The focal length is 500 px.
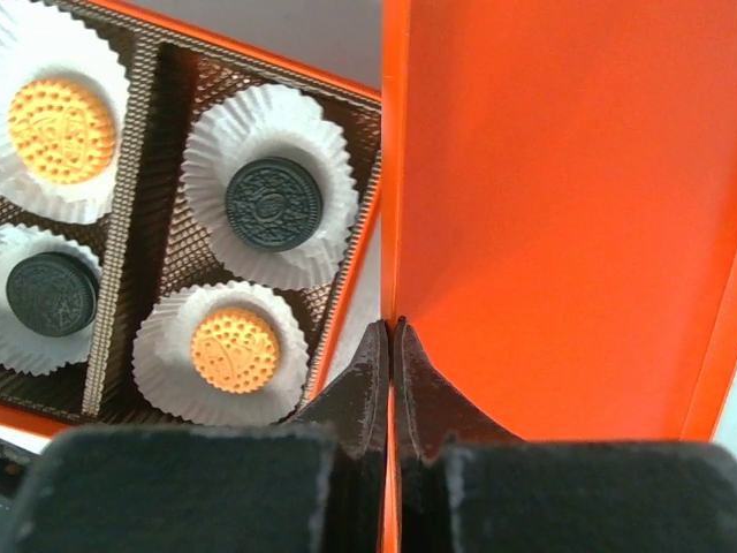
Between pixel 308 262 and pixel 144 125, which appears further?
pixel 308 262

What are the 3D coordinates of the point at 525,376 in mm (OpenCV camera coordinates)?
(54, 34, 168)

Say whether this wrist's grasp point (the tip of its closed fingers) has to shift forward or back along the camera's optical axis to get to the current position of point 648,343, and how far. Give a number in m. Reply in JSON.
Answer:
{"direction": "forward", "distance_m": 0.022}

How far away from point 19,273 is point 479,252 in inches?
9.70

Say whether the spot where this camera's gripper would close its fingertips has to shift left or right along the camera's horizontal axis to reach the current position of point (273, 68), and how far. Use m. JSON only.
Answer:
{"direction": "left", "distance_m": 0.043}

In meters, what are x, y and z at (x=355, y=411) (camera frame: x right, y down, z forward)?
(-0.002, 0.022, 0.082)

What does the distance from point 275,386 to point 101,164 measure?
0.467ft

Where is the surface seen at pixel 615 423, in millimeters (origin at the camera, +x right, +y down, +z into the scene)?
(95, 57, 185)

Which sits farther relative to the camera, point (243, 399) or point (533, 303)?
point (243, 399)

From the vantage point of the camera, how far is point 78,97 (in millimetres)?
237

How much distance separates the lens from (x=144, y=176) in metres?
0.221

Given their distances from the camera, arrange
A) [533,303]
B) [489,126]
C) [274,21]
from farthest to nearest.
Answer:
1. [274,21]
2. [533,303]
3. [489,126]

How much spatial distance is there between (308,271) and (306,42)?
0.359ft

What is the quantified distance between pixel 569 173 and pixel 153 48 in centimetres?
16.5

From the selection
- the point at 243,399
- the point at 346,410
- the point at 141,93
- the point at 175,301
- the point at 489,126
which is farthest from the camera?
the point at 243,399

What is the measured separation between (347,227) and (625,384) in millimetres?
140

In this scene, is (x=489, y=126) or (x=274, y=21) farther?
(x=274, y=21)

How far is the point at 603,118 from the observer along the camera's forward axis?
0.135 metres

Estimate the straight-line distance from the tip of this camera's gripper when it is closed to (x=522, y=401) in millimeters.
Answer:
60

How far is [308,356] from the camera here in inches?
10.40

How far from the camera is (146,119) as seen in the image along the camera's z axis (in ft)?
0.685

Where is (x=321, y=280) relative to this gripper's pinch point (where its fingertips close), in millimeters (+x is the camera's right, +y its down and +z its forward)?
(-30, -15, 99)

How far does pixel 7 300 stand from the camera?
0.273m

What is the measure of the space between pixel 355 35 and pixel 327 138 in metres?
0.050

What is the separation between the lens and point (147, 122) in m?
0.211

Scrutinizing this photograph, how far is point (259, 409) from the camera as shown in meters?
0.280

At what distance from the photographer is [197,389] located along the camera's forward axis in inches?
10.92
